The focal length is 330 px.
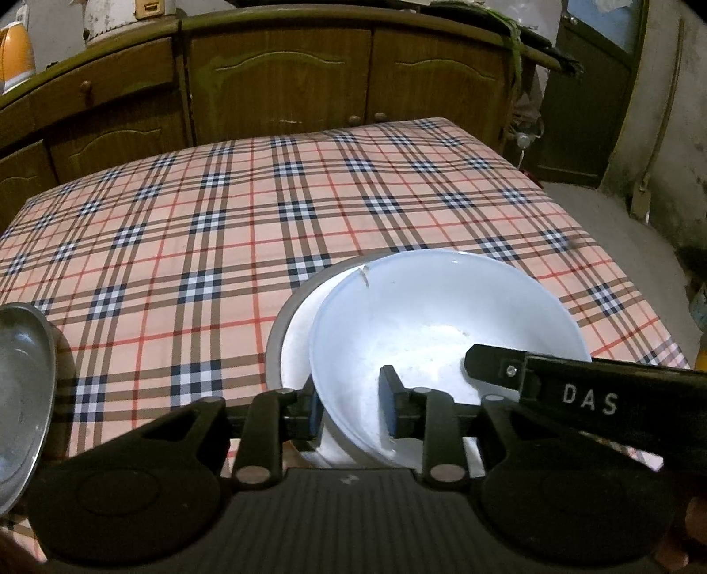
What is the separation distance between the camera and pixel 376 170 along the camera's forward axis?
436mm

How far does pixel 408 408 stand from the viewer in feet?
0.341

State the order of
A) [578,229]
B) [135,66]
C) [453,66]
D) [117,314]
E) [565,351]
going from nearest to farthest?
[565,351]
[117,314]
[578,229]
[135,66]
[453,66]

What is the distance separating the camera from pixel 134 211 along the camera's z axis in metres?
0.344

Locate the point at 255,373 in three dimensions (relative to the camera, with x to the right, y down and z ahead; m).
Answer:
(-0.067, 0.050, 0.218)

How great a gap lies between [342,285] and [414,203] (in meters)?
0.261

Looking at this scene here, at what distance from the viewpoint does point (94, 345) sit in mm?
217

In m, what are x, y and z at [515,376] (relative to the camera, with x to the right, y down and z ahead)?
(0.074, 0.034, 0.135)

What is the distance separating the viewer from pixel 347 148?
1.560ft

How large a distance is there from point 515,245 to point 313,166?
28.3 cm

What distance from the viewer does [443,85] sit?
24.27 inches

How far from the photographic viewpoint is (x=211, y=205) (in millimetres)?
356

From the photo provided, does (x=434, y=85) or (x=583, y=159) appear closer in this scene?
(x=434, y=85)

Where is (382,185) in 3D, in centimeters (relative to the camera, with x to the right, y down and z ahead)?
(3.9, -15.1, 41.0)

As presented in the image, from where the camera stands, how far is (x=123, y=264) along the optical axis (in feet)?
0.922

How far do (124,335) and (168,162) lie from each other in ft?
1.133

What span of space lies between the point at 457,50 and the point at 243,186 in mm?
582

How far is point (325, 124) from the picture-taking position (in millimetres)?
644

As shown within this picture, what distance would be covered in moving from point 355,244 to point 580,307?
244 mm

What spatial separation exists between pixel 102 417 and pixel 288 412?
188 millimetres

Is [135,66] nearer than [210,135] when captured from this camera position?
Yes

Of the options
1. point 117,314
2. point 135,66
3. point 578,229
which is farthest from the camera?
point 135,66

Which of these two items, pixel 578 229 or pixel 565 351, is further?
pixel 578 229
